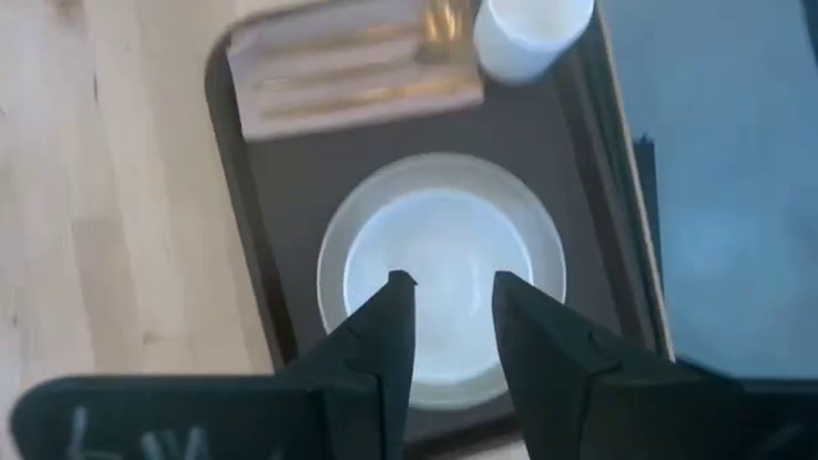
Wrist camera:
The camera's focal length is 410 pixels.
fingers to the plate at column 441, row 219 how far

The plate at column 441, row 219 is located 250 millimeters from the end effector's fingertips.

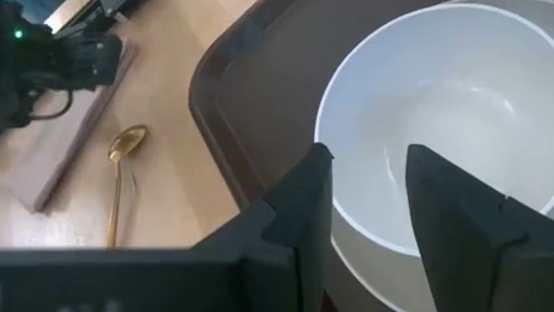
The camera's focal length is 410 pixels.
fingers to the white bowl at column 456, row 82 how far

The white bowl at column 456, row 82 is located 190 millimeters from the end effector's fingertips.

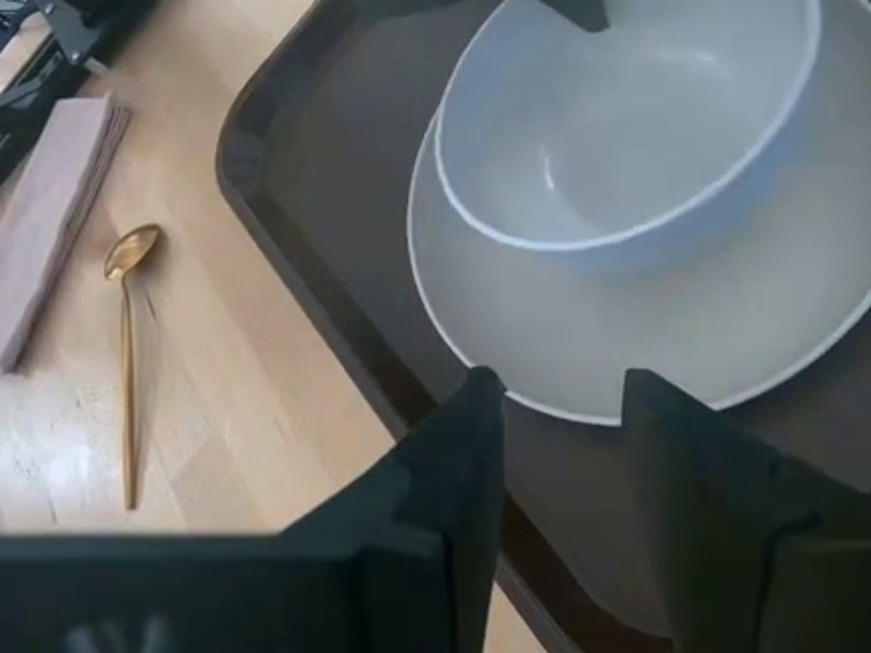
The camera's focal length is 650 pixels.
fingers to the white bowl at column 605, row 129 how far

The white bowl at column 605, row 129 is located 216 millimeters from the end effector's fingertips.

